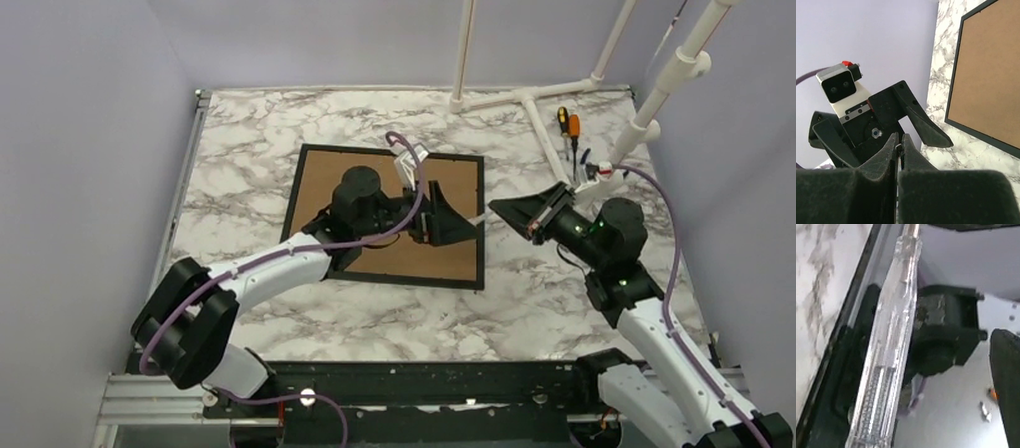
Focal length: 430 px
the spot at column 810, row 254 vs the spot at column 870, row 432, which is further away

The spot at column 810, row 254 is further away.

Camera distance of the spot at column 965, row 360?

About 18.1 inches.

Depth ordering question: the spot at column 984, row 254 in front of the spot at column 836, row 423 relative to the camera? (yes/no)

no

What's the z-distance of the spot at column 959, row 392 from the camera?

Close to 28.9 inches.

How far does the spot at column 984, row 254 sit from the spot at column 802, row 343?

About 17.2 inches, straight-line.

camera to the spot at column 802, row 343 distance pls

About 17.4 inches.

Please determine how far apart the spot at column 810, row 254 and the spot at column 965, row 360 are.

About 8.4 inches apart.

